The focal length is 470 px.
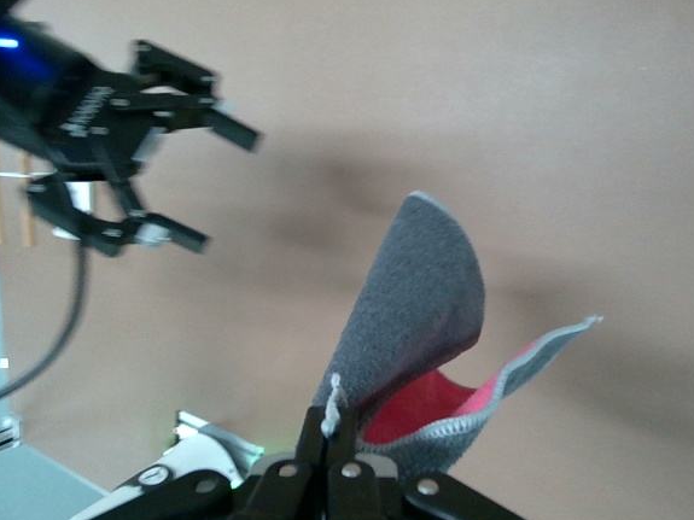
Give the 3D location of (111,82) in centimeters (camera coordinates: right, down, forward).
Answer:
(-17.7, -13.4, 35.8)

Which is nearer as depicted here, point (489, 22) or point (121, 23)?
point (489, 22)

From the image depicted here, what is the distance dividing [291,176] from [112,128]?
1.087 ft

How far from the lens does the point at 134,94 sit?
360mm

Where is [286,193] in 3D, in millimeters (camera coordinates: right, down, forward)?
(-86, -95, 674)

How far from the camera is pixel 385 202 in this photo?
0.60 m

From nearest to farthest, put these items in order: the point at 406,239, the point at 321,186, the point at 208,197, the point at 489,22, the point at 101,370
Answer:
the point at 406,239 < the point at 489,22 < the point at 321,186 < the point at 208,197 < the point at 101,370

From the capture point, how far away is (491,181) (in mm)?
530

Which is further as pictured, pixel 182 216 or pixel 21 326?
pixel 21 326

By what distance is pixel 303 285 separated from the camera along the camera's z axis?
68.1 cm

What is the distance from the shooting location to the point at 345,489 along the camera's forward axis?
0.11 m

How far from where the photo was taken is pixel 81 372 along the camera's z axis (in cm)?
100.2

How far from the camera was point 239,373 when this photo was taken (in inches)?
30.32

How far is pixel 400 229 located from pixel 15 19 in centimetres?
31.8

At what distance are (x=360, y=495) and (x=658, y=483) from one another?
53.5 cm

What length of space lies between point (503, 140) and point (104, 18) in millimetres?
716

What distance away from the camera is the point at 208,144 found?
735 mm

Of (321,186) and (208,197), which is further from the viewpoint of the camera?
(208,197)

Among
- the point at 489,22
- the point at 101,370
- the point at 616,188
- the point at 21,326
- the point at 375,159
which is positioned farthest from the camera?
the point at 21,326

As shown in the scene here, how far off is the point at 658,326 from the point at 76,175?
54.9cm

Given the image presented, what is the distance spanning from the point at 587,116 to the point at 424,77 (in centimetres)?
18.9

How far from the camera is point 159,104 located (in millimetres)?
362

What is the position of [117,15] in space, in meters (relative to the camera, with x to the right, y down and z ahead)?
(-0.384, -0.411, 0.796)
